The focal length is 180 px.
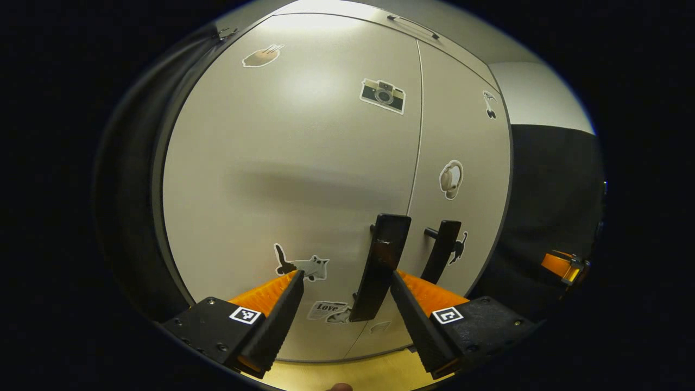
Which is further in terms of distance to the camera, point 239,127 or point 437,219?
point 437,219

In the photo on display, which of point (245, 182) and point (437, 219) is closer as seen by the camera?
point (245, 182)

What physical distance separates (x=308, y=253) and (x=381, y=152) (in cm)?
12.3

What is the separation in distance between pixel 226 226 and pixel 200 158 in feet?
0.23

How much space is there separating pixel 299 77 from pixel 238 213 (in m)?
0.15

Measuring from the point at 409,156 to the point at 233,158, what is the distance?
0.16 meters

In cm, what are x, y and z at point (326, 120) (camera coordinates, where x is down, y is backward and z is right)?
(-7.4, -13.4, -1.8)

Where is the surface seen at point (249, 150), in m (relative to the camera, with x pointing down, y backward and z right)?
(-0.043, -0.120, -0.079)

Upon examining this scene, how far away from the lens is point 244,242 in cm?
12.9

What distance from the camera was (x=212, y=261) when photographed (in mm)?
121

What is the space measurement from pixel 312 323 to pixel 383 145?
249 millimetres

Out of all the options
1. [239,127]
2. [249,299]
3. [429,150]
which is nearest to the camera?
[249,299]

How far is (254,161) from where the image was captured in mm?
123

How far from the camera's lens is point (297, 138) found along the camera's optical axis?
13.0cm

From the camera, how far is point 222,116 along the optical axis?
106mm

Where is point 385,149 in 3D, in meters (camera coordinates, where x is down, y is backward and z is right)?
(-0.050, -0.152, 0.036)

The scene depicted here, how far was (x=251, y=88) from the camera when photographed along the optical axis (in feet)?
0.35

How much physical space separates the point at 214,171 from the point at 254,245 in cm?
8.1

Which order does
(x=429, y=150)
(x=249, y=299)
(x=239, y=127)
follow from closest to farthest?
(x=249, y=299)
(x=239, y=127)
(x=429, y=150)

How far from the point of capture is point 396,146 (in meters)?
0.15

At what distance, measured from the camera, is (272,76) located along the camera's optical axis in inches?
4.37

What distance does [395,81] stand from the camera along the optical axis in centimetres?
14.4
